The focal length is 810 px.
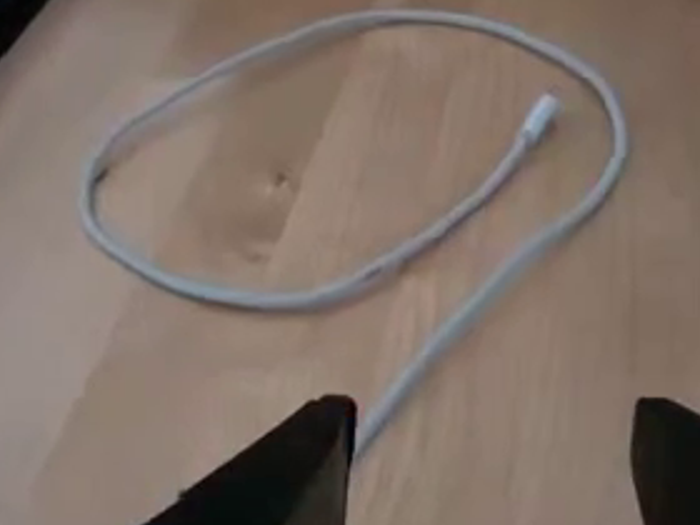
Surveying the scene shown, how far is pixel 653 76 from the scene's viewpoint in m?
0.284

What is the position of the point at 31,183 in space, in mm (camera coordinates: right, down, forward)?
(-120, -29, 317)

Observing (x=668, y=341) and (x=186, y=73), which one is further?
(x=186, y=73)

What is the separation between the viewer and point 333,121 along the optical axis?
0.304 m

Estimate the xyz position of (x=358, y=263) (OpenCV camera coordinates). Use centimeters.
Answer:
(0.3, 0.1, 25.5)

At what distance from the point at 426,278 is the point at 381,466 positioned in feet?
0.205

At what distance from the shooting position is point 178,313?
25.8 centimetres

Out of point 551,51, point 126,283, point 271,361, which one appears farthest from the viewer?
point 551,51

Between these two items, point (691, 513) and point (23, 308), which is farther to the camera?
point (23, 308)

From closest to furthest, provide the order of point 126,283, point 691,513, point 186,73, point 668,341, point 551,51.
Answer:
point 691,513, point 668,341, point 126,283, point 551,51, point 186,73

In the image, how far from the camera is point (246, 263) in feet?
0.872

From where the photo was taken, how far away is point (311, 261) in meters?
0.261

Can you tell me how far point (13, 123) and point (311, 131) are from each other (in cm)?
13.1

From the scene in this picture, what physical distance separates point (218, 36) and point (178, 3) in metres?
0.038

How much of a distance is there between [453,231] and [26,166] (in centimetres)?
17.4

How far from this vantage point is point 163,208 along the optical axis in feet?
0.955

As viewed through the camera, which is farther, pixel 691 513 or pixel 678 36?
pixel 678 36

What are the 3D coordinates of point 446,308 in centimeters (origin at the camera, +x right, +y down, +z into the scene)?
(2.9, 1.4, 23.7)

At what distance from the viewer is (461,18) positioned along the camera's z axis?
327 millimetres

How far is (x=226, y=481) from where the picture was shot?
0.079 m

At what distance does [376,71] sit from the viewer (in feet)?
1.046

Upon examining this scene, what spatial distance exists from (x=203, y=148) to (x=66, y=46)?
4.50 inches

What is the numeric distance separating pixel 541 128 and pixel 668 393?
4.17 inches
